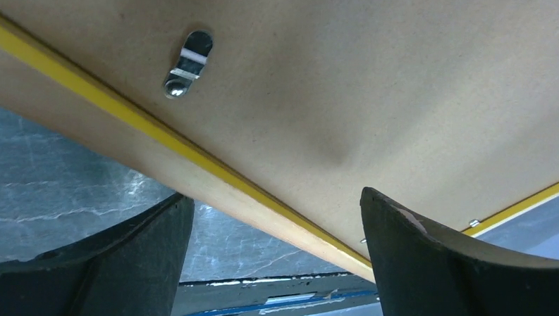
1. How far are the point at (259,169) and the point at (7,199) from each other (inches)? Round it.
About 4in
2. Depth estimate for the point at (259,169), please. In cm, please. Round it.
About 15cm
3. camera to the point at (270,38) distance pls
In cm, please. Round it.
About 10cm
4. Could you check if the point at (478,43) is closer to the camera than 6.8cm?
No
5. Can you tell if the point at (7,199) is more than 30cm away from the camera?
No
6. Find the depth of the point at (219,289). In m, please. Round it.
About 0.25m
